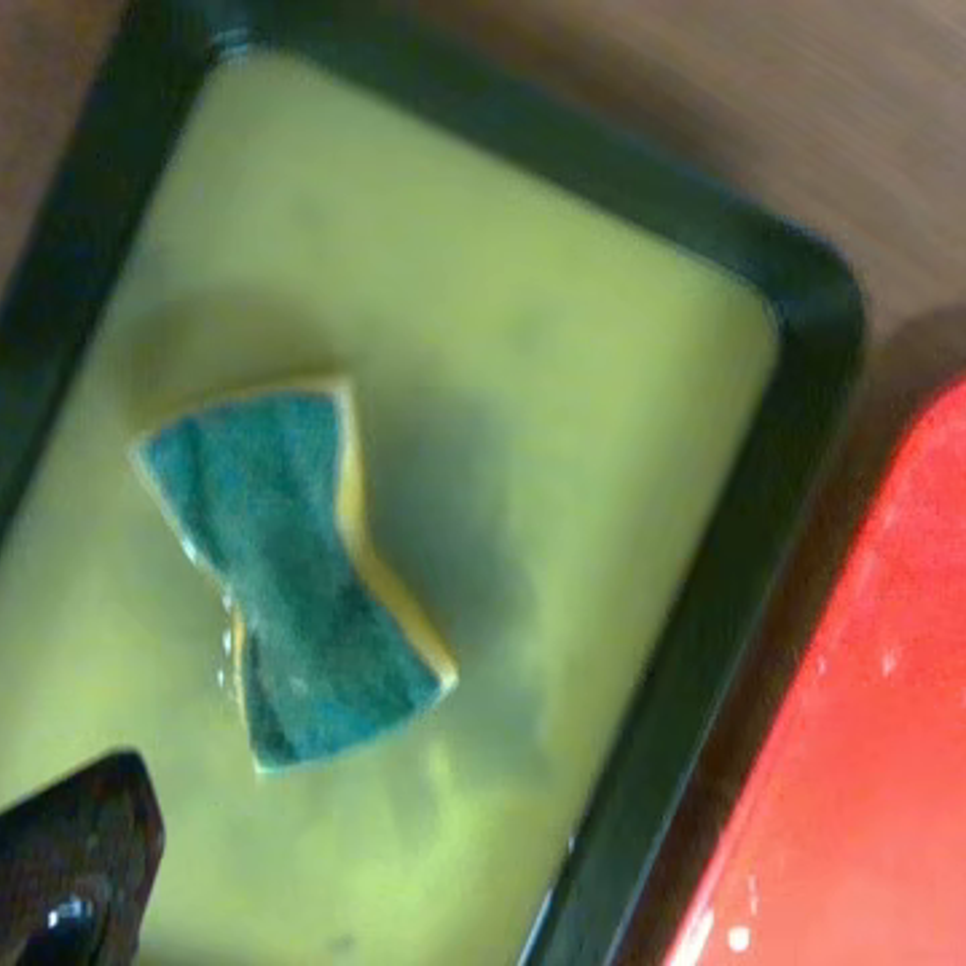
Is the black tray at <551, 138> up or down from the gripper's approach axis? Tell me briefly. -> Move the gripper up.
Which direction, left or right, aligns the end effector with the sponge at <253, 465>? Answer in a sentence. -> To center on the sponge at <253, 465>, the arm must translate left.
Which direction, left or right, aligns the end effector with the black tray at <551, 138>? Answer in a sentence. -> To center on the black tray at <551, 138>, the arm must translate left.
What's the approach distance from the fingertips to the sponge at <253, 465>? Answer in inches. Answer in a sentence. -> The approach depth from the fingertips to the sponge at <253, 465> is about 4.6 inches.
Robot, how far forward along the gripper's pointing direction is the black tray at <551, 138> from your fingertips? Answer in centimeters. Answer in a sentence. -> In the pointing direction, the distance still to close between the jaws and the black tray at <551, 138> is 17.1 centimeters.
